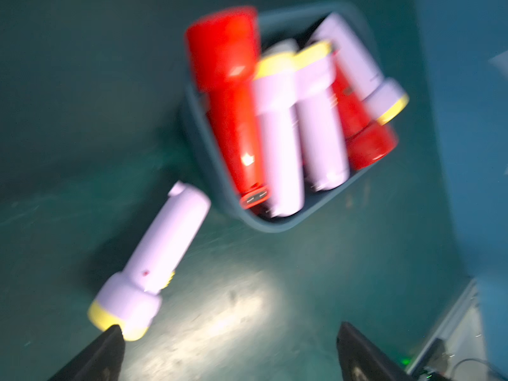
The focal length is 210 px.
Question: Give the end-effector-frame move to the red flashlight at pixel (222, 37), all three parts. I need it in inches.
Answer: Left 0.2 in, up 4.4 in, forward 3.9 in

Question: Figure out whether the lilac flashlight at pixel (323, 146) lies left or right of the hand.
Answer: Right

Question: I'm the arm. In my wrist camera, how far is the lilac flashlight at pixel (323, 146) above or below where I'm pointing? I need it in inches.
Answer: Up 1.5 in

Question: Along the tool's pointing axis, how far past the tip is the lilac flashlight at pixel (323, 146)? I need it in inches.
Answer: 5.6 in

